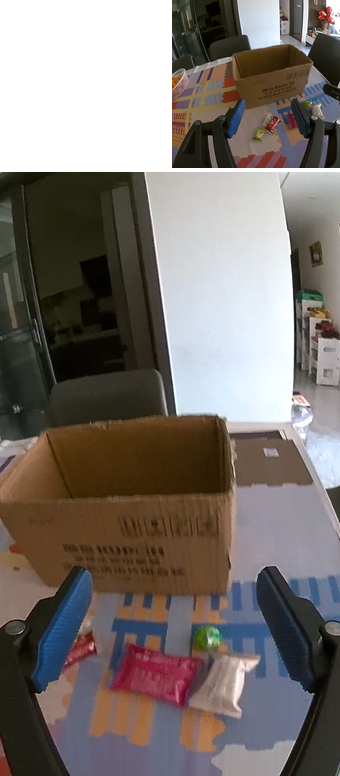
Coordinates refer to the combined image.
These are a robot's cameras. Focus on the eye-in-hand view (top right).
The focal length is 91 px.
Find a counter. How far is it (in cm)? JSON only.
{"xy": [200, 94], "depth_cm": 35.6}
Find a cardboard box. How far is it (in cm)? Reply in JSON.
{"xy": [272, 78], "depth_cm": 23.1}
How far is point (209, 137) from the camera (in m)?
0.211
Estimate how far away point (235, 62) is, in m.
0.296
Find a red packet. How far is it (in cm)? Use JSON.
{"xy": [273, 124], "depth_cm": 24.3}
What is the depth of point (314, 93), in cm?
33.4
